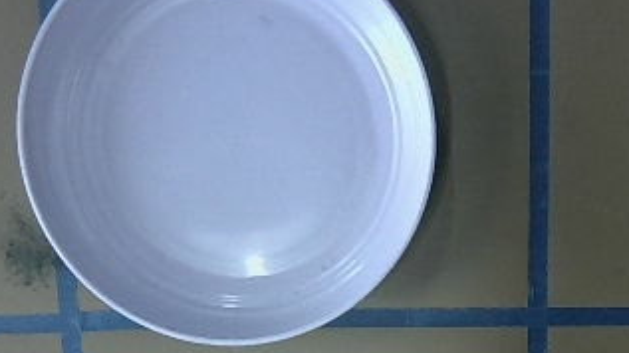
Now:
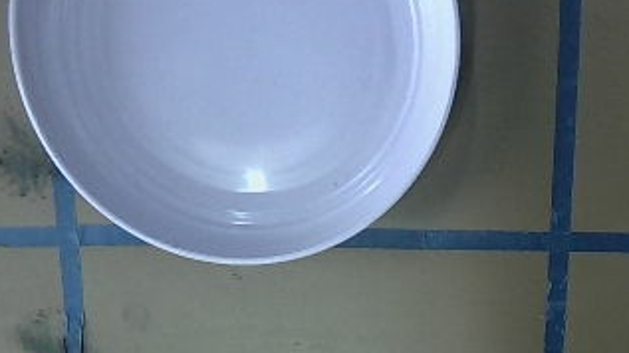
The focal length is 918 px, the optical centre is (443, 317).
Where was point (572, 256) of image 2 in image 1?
[550, 331]
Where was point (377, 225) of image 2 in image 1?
[363, 304]
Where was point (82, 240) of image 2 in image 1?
[83, 326]
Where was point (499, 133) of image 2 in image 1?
[476, 217]
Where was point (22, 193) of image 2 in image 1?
[27, 282]
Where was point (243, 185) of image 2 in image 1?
[234, 270]
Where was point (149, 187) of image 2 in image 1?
[147, 274]
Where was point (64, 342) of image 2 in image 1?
out of view
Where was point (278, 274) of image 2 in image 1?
out of view
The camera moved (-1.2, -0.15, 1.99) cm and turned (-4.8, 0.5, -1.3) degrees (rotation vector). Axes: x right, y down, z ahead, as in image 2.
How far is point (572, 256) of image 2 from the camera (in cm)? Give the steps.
Match in image 1: (550, 331)
Lens distortion: small
With the camera's turn undone = (550, 331) rotated by (4.8, -0.5, 1.3) degrees = (543, 256)
Shift in x = 543 - 572 = -29 px
Pixels from centre = 543 - 443 = 100 px
Depth = (focal length * move right - pixels from centre * move ahead) / shift = (918 * (-1.2) - 100 * 1.99) / (-29) = (-1101.6 - 199) / (-29) = -1300.6 / (-29) = 44.8 cm
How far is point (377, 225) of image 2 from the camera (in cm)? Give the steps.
Match in image 1: (363, 304)
Lens distortion: small
With the camera's turn undone = (363, 304) rotated by (4.8, -0.5, 1.3) degrees = (356, 225)
Shift in x = 356 - 377 = -21 px
Pixels from centre = 356 - 443 = -87 px
Depth = (focal length * move right - pixels from centre * move ahead) / shift = (918 * (-1.2) - (-87) * 1.99) / (-21) = (-1101.6 - (-173.13)) / (-21) = -928.47 / (-21) = 44.2 cm
